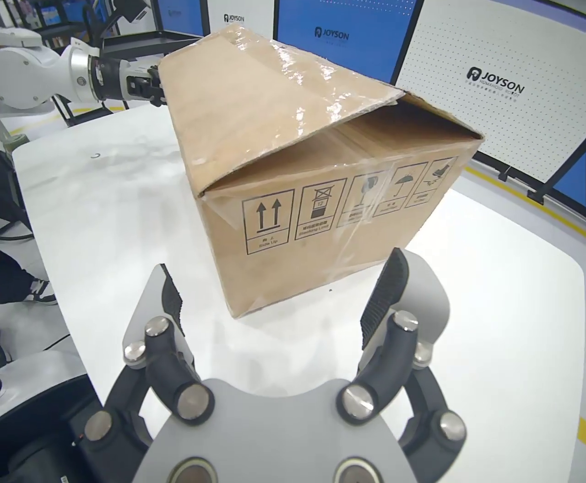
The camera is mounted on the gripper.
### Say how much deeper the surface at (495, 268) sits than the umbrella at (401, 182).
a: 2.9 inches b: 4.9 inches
b

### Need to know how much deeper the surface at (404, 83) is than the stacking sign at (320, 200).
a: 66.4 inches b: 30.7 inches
a

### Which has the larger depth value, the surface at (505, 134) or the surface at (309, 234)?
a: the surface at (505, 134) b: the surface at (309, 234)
a

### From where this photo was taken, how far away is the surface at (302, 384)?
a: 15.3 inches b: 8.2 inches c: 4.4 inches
b

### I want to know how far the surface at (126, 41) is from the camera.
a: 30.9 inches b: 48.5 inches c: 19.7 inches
a

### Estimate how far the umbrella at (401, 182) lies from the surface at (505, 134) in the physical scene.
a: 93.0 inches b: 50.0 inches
a

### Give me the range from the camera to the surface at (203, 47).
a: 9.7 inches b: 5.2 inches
a

